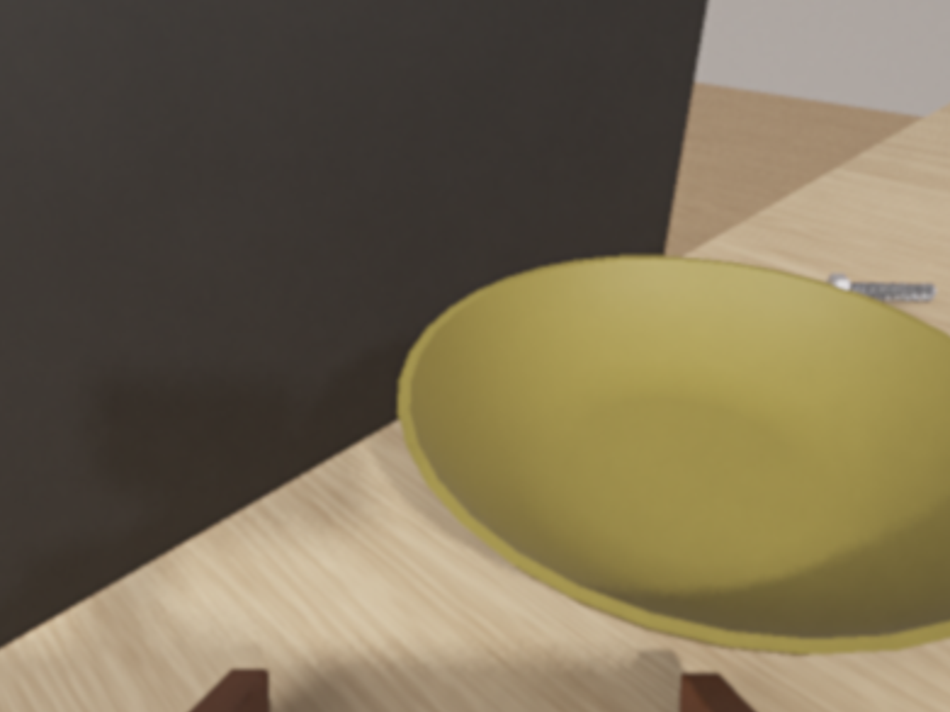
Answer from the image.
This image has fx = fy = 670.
- required fingertip move to reach the bolt at pixel 888,290: right 17.0 cm, then up 10.0 cm, then forward 14.8 cm
- the bowl at pixel 739,455 fingertip range: 11.3 cm
- sideways move to pixel 251,258: left 14.9 cm
- horizontal and vertical fingertip correction for pixel 895,518: right 10.8 cm, then up 2.9 cm
